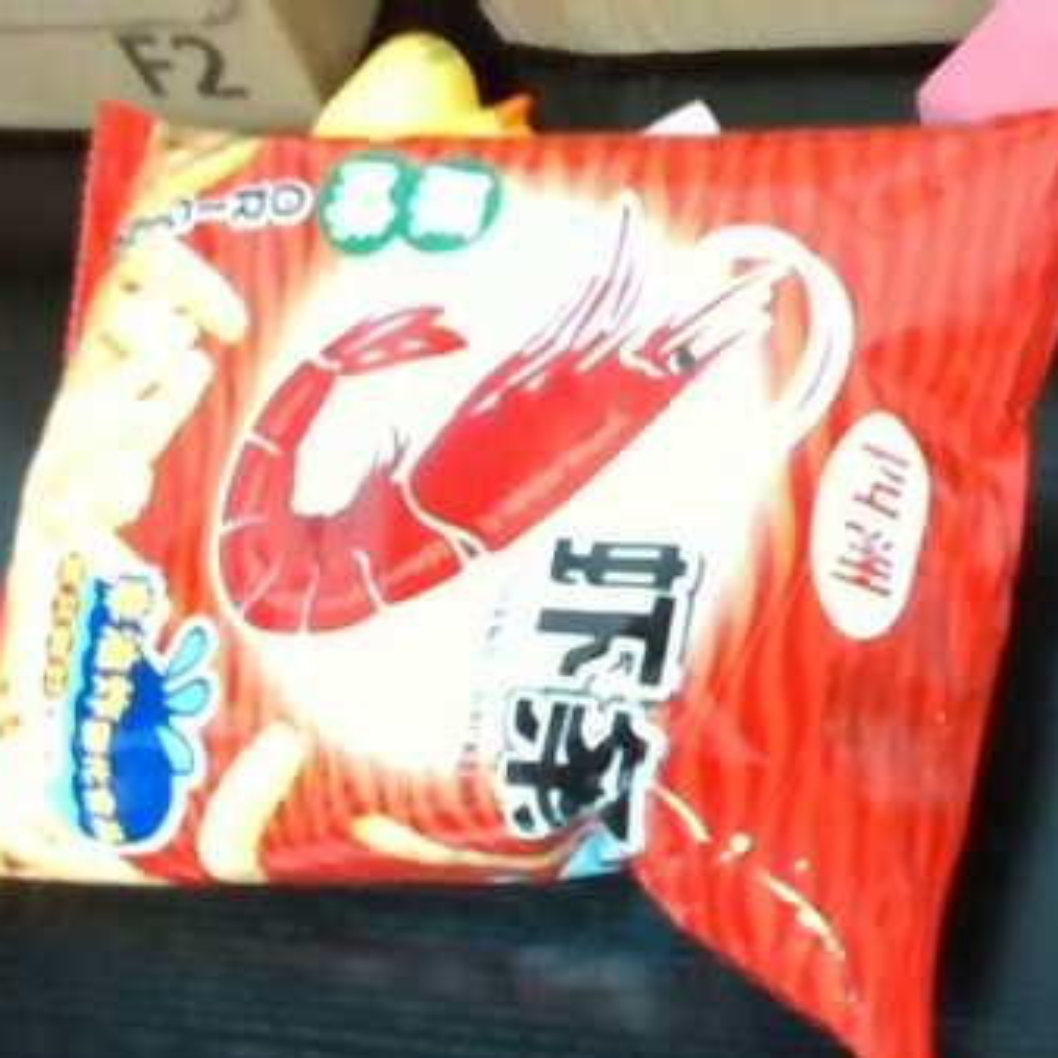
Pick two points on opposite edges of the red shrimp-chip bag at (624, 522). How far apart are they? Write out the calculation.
Physical size ≈ 17.6 cm
Opposite edges: (53, 413), (1009, 596)
Size in the image = √((1009 - 53)² + (596 - 413)²) = 973 px
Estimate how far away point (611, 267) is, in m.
0.30
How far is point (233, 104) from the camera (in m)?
0.43
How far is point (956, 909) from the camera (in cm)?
33.6
